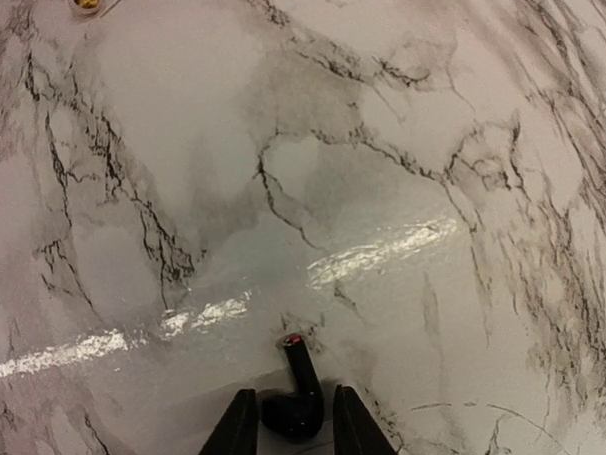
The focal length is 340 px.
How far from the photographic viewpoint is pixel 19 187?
0.321 ft

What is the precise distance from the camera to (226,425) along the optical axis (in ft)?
0.23

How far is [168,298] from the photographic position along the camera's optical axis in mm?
97

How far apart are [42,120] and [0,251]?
5.3cm

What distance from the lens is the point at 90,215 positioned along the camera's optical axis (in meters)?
0.10

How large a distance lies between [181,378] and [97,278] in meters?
0.04

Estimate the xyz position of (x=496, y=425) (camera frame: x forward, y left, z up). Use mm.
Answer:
(98, -71, -72)

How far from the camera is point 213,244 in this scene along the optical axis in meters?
0.10

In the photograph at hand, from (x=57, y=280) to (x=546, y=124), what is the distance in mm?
194

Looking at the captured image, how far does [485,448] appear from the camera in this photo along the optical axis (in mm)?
96

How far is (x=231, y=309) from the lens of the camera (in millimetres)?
98

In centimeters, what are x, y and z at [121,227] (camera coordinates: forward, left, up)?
(9.9, 5.7, 0.0)

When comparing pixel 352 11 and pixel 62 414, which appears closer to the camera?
pixel 62 414

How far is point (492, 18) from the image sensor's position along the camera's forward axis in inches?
4.68

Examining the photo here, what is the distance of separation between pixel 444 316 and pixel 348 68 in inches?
3.49

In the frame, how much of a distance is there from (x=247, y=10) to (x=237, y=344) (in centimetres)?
11.7

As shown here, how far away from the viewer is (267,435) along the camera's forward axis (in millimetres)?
93

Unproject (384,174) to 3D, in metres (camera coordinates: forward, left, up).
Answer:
(0.106, -0.026, 0.017)

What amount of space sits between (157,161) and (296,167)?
45mm
